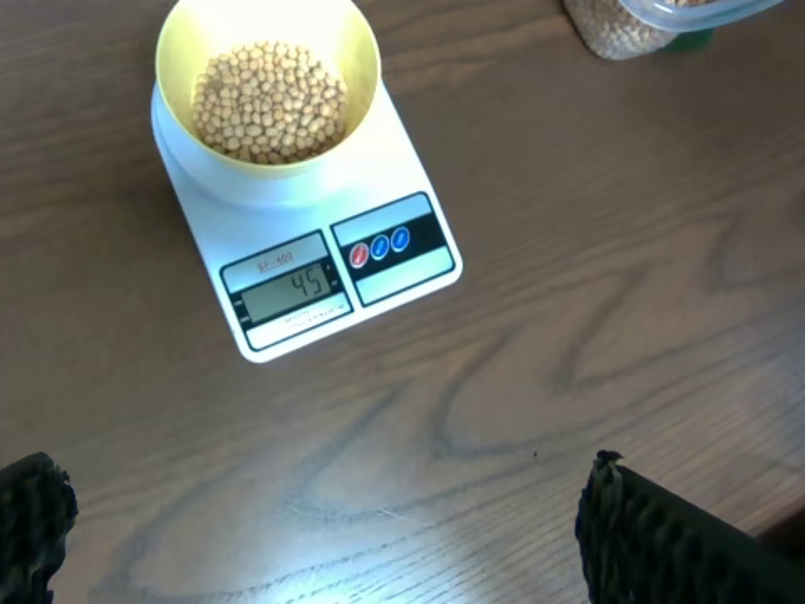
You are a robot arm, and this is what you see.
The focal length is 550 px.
In this image, is the display at pixel (302, 286) less than 200 millimetres from the tips of the fingers? Reply YES or NO.
NO
Where do I need to move, side to side and up and down, to be pointing at the pale yellow bowl at pixel (351, 51)? I need it in millimetres. Leave out the unit. Positive means right and up.
[+11, +65]
Tell me the along-axis distance from the gripper's tips to the white scale at pixel (324, 242). I need it in millimetres. Leave out the unit.
248
How far in front of the end effector tip, along its axis, is the pale yellow bowl at pixel (351, 51)? I need it in millimetres. Leave out the unit.
275
